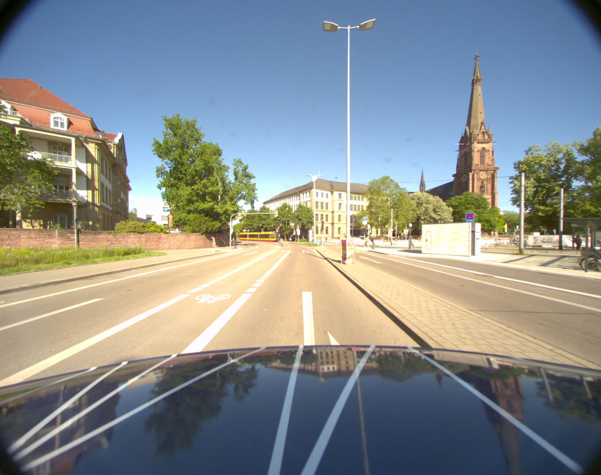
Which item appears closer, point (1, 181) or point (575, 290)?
point (575, 290)

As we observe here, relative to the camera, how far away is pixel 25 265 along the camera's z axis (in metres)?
10.8

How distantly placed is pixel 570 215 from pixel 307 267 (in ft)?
183

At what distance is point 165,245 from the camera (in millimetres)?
26196

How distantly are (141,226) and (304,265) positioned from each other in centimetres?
2218

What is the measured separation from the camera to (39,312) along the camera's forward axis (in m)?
5.24

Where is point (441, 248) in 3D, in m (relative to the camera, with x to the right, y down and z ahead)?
(12.42, 0.74, 18.70)

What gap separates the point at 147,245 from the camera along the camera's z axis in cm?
2461

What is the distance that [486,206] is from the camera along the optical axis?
77115 millimetres

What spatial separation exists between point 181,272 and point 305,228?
59526mm

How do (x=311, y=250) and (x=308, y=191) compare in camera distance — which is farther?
(x=308, y=191)

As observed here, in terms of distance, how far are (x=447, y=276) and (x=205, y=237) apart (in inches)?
1222

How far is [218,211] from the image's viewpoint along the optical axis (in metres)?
30.7

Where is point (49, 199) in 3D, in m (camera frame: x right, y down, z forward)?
(-30.33, -4.84, 25.34)

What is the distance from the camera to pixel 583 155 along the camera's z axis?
127 feet

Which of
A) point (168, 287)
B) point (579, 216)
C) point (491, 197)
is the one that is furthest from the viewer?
point (491, 197)

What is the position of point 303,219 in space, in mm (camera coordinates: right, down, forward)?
(592, -6467, 66884)

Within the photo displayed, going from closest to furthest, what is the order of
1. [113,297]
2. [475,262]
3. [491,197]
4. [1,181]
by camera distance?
[113,297] → [475,262] → [1,181] → [491,197]

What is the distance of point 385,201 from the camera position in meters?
66.6

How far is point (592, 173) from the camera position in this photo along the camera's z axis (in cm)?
3422

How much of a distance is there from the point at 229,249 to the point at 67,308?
85.3ft

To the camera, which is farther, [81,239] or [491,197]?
[491,197]

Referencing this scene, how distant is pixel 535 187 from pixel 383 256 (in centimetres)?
4583
